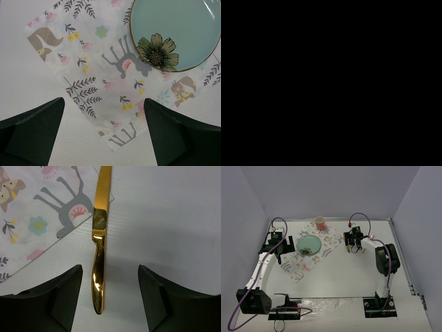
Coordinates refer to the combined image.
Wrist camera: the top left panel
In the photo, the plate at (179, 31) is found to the right of the gripper.
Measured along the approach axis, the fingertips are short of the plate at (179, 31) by 19 centimetres.
